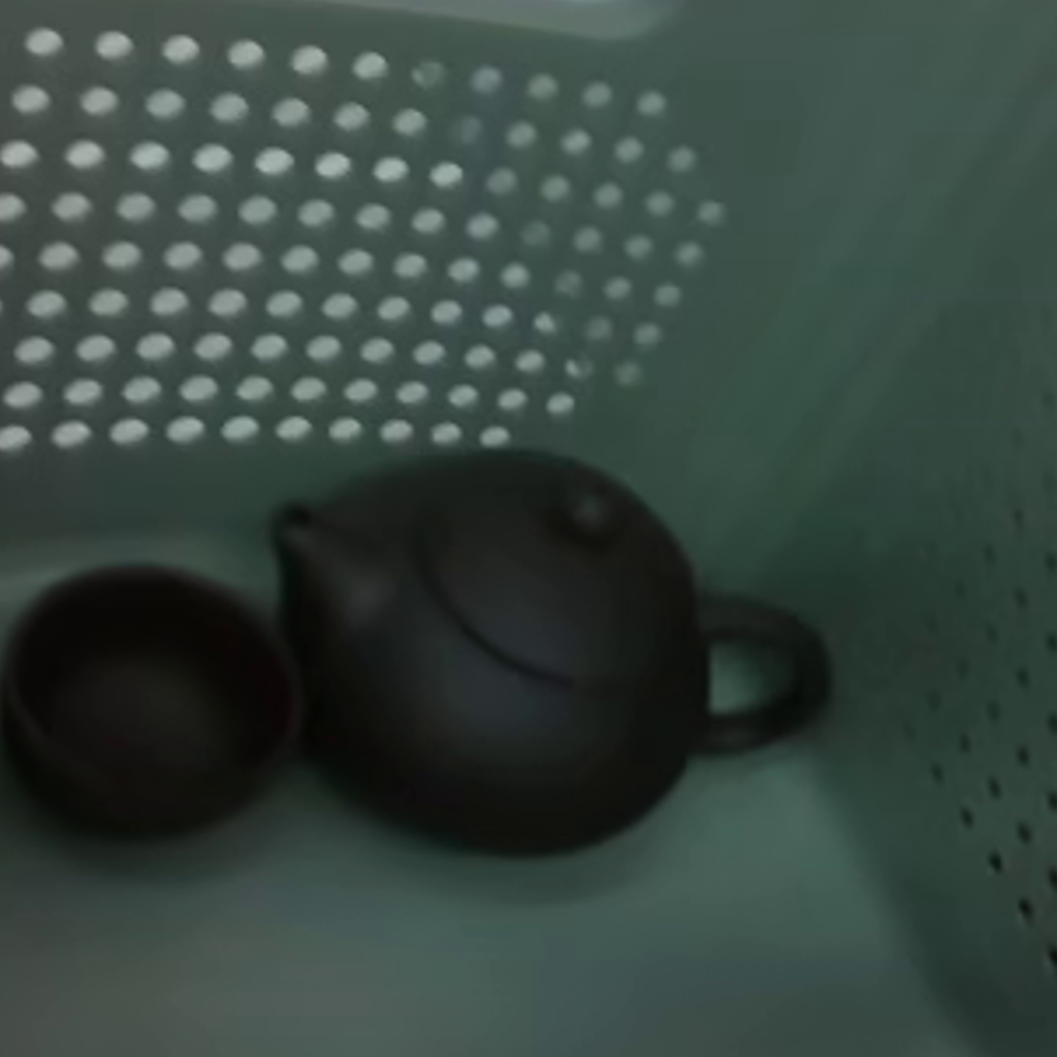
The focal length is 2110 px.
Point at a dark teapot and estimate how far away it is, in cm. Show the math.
Pixel: (502, 628)
Opposite edges: (509, 451), (602, 836)
Size in the image = sqrt((602 - 509)**2 + (836 - 451)**2) = 396 px
Actual size ~ 7.0 cm
Distance from the camera = focal length * actual size / size in the image = 2110 * 7.0 / 396 = 37.3 cm
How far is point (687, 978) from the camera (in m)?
0.37
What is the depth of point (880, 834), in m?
0.41
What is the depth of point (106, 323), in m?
0.34
